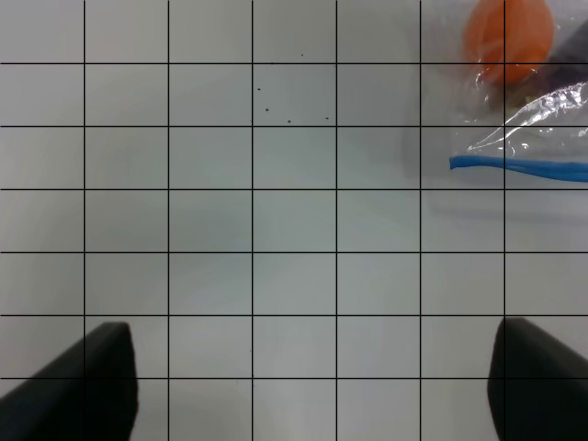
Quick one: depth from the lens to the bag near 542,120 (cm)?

Close to 46.7 centimetres.

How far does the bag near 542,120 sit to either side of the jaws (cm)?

From here, 20.1 centimetres right.

